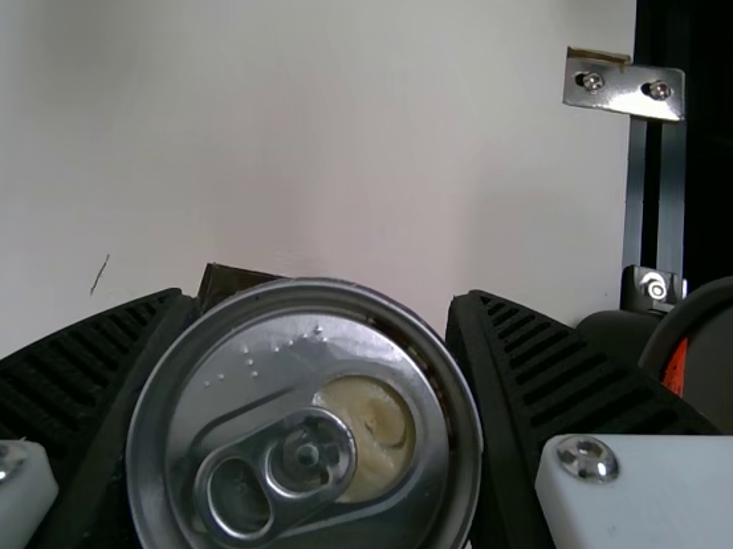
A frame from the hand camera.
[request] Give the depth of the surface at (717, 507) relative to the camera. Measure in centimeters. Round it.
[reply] 6 centimeters
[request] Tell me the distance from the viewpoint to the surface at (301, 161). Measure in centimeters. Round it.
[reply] 29 centimeters
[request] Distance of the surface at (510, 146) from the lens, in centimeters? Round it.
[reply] 29 centimeters
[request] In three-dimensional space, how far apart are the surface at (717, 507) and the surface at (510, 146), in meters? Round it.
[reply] 0.25 meters
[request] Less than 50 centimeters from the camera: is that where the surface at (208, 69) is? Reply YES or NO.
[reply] YES
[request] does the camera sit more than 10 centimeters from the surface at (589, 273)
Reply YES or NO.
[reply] YES
